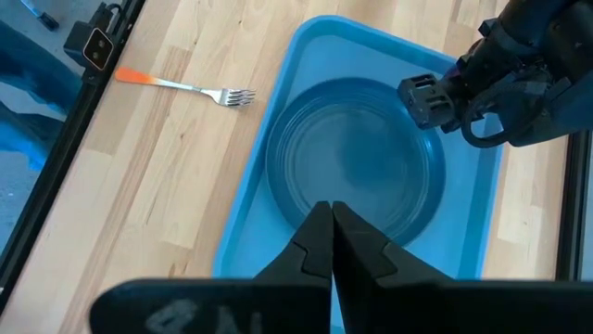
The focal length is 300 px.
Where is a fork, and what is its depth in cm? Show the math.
Pixel: (229, 97)
Opposite edges: (114, 76), (253, 100)
Apparent span = sqrt((253 - 114)^2 + (100 - 76)^2) = 141 px
Actual span: about 19.6 cm
Depth = focal length * actual span / apparent span = 300 * 19.6 / 141 = 41.7 cm
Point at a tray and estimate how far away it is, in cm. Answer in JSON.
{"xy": [334, 43], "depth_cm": 47.1}
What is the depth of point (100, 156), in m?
0.40
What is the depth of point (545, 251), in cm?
45.3
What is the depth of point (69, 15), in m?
1.24
